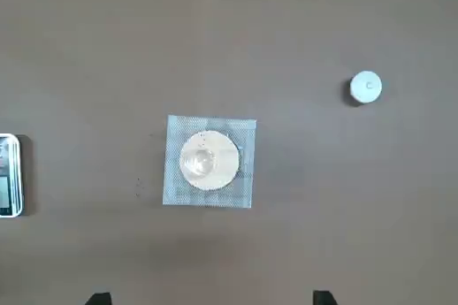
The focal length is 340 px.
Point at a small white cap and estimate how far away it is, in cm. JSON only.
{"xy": [366, 87], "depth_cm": 56.2}
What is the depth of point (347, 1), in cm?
58.2
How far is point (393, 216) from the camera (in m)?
0.597
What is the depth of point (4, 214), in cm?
59.8
